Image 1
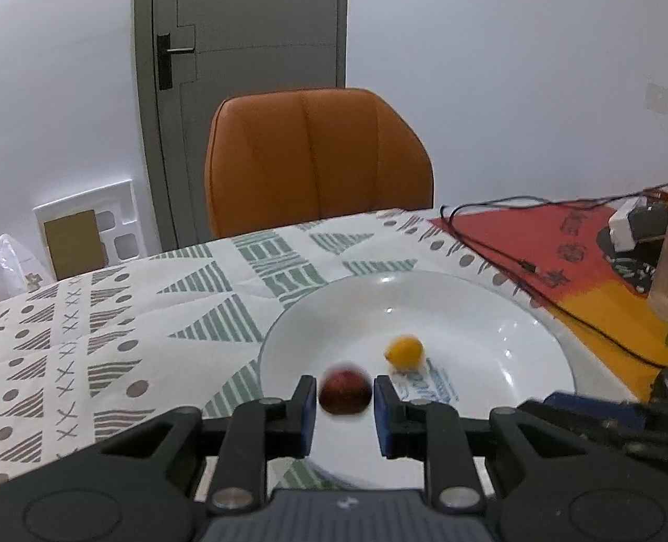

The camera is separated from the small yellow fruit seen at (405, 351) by 264 mm.
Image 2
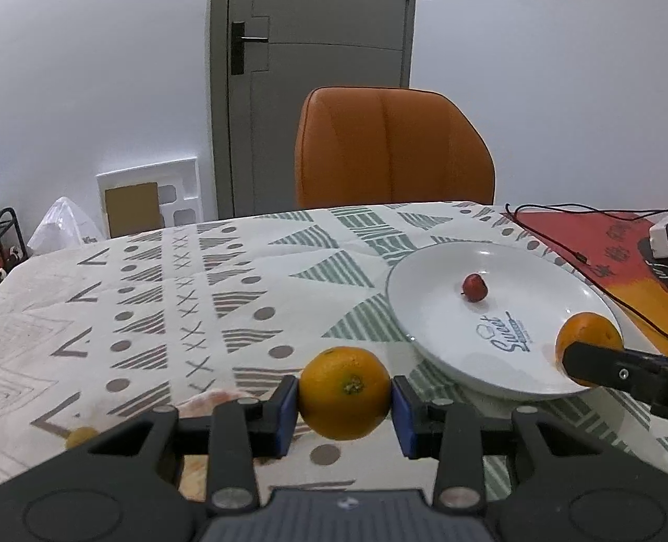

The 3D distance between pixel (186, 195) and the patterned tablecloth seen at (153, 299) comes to 1388 mm.
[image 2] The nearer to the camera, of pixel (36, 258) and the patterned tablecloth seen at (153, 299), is the patterned tablecloth seen at (153, 299).
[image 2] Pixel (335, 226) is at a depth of 482 mm.
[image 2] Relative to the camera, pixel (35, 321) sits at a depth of 302 mm.
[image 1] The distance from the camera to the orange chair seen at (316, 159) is 755 mm.
